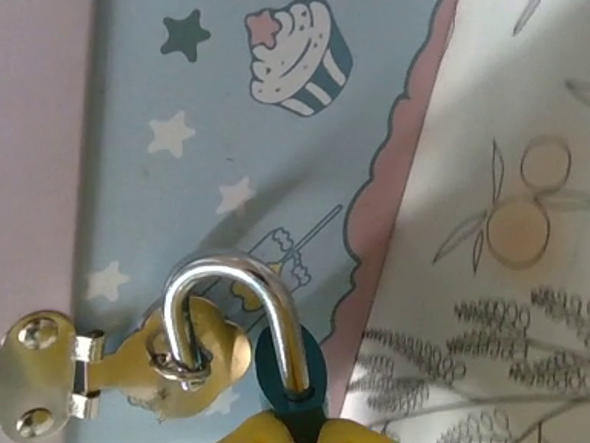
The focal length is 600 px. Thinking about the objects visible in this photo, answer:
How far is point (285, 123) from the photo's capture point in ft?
0.306

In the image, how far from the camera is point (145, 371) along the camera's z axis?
0.098 m

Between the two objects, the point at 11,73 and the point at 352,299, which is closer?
the point at 11,73

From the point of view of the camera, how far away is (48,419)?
0.310ft

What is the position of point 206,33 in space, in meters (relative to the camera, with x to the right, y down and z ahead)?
(-0.012, -0.026, 0.082)

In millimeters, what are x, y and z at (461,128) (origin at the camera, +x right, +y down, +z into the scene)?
(28, -16, 100)

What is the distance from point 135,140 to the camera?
0.274 feet

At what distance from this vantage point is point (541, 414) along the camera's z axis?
89 millimetres

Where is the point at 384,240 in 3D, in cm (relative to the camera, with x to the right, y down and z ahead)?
(1.7, 0.4, 11.5)

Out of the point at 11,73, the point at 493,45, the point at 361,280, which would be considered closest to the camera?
the point at 11,73

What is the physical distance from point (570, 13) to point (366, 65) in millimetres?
30

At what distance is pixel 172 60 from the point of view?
0.267 feet

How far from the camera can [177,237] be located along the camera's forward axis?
0.306 feet

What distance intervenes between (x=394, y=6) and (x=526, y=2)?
2.0 centimetres

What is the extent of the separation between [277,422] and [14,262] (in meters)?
0.044

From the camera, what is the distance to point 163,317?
9.4 cm

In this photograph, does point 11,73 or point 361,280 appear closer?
point 11,73

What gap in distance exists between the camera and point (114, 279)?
91 mm

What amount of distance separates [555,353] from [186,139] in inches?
2.43

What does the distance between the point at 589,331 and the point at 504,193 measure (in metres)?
0.024

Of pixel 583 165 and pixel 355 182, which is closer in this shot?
pixel 583 165

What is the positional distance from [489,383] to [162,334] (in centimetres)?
5.4

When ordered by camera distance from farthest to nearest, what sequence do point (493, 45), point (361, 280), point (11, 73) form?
point (361, 280) → point (493, 45) → point (11, 73)
